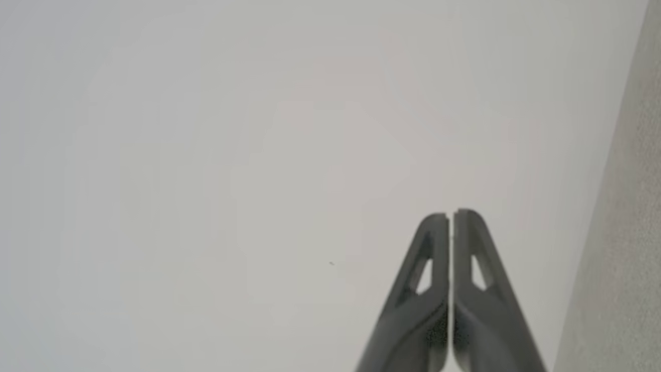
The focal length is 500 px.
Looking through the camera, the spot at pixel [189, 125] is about 64 cm away.
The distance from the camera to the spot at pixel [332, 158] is 62 cm.
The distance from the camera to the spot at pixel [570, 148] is 58 cm.
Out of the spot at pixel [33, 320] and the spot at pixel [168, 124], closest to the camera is the spot at pixel [168, 124].
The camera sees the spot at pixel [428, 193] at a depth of 64 cm.
